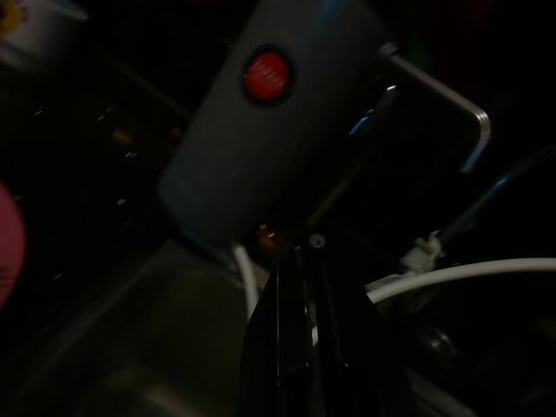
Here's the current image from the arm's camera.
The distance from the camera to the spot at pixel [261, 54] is 30.4 centimetres.
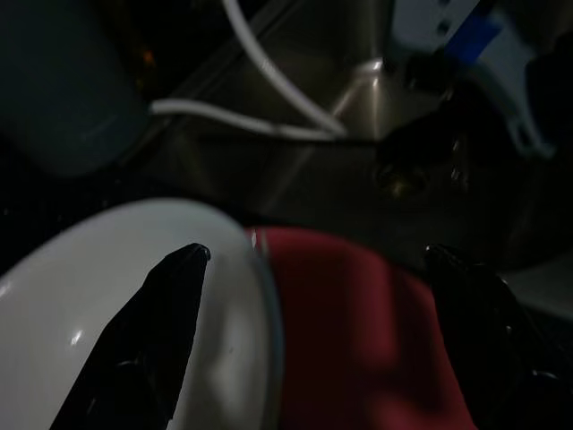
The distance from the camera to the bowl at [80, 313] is 18.0 centimetres.
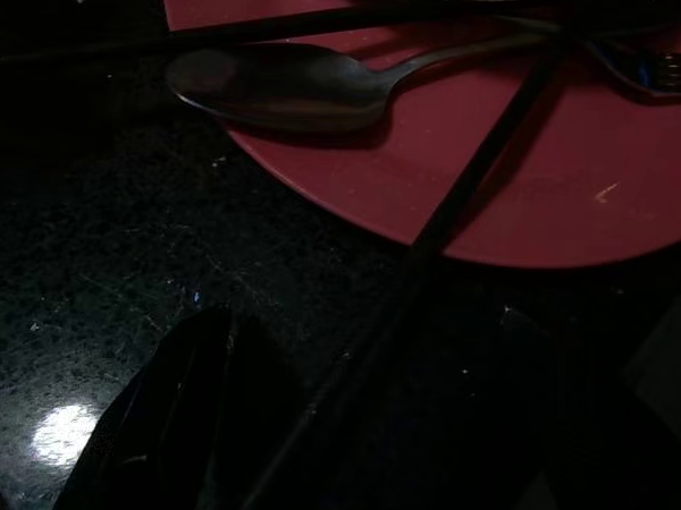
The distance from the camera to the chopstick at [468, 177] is 12.2 centimetres.
